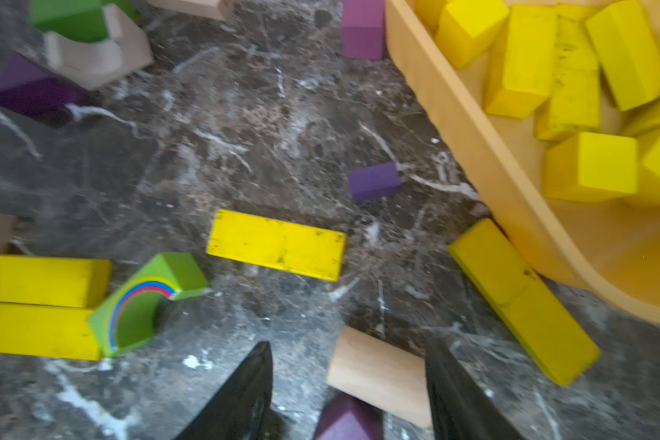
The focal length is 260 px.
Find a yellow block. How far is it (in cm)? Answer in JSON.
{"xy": [562, 348], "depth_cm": 14.8}
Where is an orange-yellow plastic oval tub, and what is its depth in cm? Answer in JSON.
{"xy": [645, 258], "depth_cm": 15.2}
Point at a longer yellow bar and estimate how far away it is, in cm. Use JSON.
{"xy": [45, 340], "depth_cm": 17.3}
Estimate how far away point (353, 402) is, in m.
0.145
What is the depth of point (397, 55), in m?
0.181
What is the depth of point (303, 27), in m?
0.216
